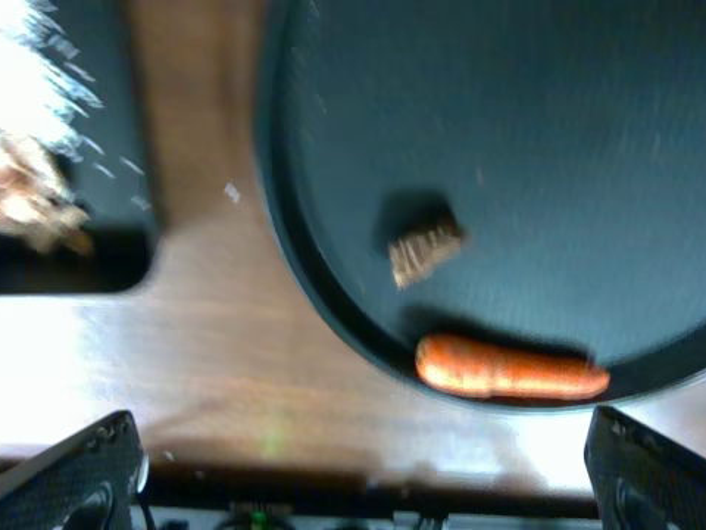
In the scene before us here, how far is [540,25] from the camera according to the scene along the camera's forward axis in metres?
0.232

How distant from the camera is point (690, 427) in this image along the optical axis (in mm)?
355

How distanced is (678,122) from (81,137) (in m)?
0.319

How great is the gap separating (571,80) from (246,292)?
8.54 inches

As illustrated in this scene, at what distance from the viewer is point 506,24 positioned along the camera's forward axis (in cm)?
23.2

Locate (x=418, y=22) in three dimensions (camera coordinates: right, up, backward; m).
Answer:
(0.032, 0.118, -0.231)

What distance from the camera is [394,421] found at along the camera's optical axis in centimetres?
34.2

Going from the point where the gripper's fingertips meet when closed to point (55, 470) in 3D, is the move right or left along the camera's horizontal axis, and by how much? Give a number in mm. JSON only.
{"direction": "left", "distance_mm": 46}

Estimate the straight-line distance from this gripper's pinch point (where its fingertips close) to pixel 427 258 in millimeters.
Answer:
179

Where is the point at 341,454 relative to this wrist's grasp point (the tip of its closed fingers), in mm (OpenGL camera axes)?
(-10, -106, -258)

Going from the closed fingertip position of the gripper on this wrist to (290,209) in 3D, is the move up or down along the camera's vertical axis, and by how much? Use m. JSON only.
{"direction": "up", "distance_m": 0.064}

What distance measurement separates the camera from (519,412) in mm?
313

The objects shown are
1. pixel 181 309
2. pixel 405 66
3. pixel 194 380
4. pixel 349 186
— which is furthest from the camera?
pixel 194 380

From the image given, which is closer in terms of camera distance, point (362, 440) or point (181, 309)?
point (181, 309)

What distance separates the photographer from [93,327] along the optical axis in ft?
0.987

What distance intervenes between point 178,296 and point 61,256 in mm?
67

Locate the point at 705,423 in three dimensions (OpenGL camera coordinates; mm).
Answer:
(271, -121, -354)

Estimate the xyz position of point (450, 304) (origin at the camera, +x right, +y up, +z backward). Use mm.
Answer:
(62, -24, -299)

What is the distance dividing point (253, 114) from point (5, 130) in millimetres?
124

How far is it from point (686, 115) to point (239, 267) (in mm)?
265

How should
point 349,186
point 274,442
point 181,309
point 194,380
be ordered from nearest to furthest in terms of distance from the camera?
1. point 349,186
2. point 181,309
3. point 194,380
4. point 274,442

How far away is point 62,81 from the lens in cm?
23.7

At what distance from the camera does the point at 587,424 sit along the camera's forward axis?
13.79 inches

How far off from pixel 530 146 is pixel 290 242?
0.141 metres

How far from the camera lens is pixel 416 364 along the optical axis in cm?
30.2

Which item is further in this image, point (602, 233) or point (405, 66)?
point (602, 233)

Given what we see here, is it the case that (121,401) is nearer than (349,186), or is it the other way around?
(349,186)
